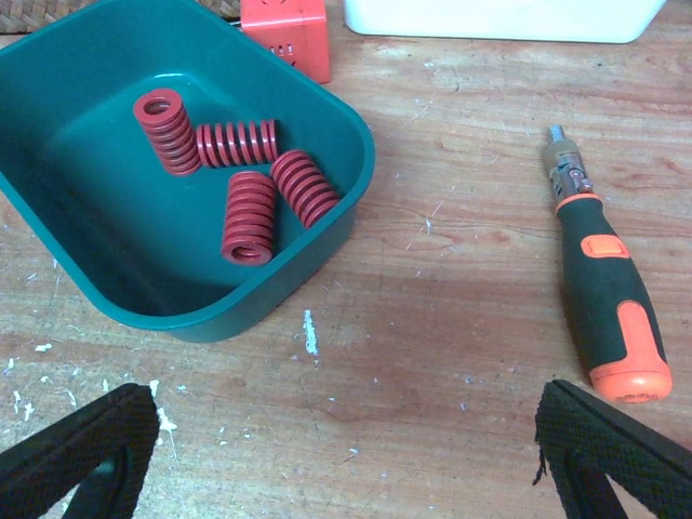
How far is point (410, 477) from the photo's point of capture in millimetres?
207

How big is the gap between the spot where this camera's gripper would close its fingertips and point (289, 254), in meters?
0.11

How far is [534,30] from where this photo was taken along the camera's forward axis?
13.59 inches

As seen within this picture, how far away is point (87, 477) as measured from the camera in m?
0.08

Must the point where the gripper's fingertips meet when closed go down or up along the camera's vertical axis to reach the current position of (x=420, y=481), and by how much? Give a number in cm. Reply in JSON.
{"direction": "down", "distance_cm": 7.8}

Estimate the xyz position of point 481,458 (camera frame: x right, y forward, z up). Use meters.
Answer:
(0.070, 0.210, -0.102)

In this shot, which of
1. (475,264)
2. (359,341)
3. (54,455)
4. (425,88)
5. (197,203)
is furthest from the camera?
(425,88)

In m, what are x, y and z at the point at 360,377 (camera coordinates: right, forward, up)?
(0.010, 0.230, -0.066)

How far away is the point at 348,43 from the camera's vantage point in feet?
1.18

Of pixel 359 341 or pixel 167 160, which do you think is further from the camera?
pixel 167 160

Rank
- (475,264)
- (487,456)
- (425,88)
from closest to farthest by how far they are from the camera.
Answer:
(487,456) → (475,264) → (425,88)

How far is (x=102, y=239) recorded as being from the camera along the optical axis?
10.65 inches

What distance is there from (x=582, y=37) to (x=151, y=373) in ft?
1.35

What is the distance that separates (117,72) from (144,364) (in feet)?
0.72

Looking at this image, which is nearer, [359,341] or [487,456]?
[487,456]

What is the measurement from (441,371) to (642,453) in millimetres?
172

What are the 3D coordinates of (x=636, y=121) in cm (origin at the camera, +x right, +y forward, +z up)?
(22.2, 31.4, 10.3)

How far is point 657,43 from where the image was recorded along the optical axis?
1.159ft

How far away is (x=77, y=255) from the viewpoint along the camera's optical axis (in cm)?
20.8

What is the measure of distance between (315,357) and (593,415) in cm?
17.5

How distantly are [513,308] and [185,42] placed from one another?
0.30m

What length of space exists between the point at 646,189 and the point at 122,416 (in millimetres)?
333

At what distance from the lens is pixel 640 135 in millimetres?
308

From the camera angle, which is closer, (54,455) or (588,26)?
(54,455)

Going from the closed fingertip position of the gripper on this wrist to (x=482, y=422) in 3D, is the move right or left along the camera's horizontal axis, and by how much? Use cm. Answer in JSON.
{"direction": "right", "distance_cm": 7.3}

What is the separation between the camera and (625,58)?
13.63 inches

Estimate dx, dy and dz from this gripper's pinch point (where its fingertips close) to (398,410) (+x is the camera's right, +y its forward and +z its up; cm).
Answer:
(2.9, 12.6, -4.8)
